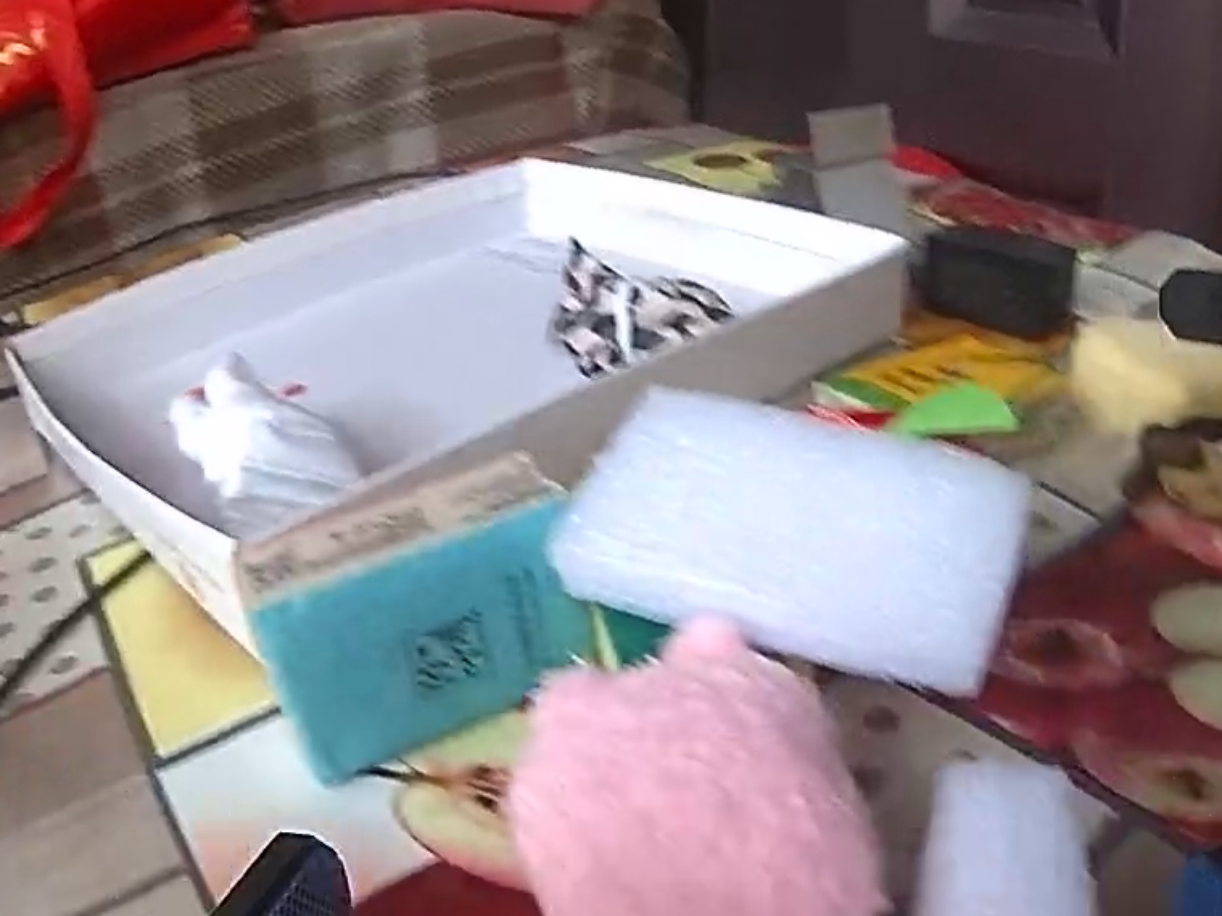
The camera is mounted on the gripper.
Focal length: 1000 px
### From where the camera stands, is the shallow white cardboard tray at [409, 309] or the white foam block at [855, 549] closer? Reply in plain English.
Of the shallow white cardboard tray at [409, 309] and the white foam block at [855, 549], the shallower in depth is the white foam block.

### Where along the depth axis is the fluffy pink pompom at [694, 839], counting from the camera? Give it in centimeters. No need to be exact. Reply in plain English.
The fluffy pink pompom at [694, 839] is at a depth of 16 cm.

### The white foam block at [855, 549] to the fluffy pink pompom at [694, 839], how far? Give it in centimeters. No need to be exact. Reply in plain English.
The white foam block at [855, 549] and the fluffy pink pompom at [694, 839] are 7 cm apart.

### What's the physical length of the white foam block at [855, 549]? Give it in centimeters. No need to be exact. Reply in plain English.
Judging from the image, the white foam block at [855, 549] is about 9 cm long.

